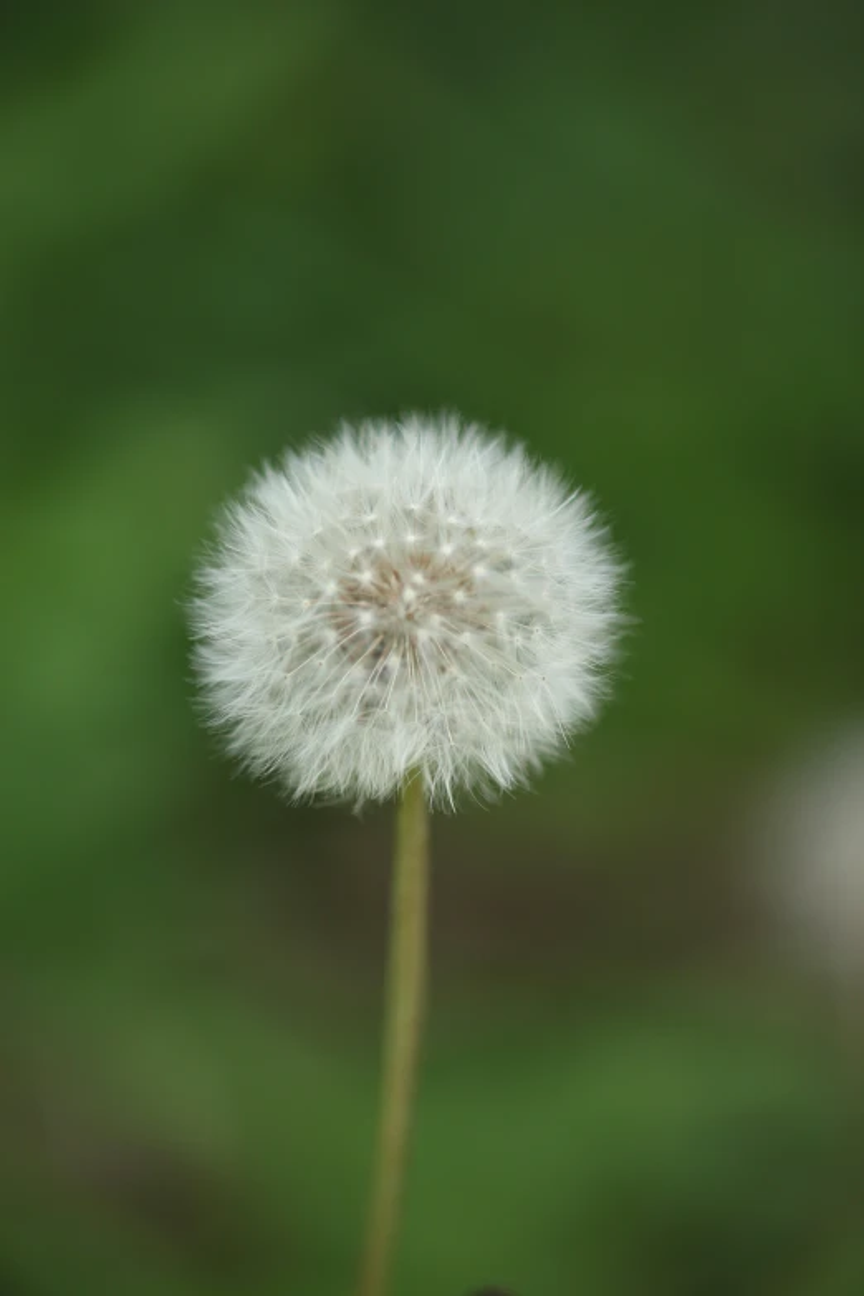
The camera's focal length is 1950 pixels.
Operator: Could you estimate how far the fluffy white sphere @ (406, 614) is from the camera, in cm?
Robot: 19.7 cm
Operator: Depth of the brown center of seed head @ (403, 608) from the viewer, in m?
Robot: 0.197 m
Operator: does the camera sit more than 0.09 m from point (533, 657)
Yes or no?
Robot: yes
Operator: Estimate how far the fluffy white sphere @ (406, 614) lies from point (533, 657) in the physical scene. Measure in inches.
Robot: 0.6 in
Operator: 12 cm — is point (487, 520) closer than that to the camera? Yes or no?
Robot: no
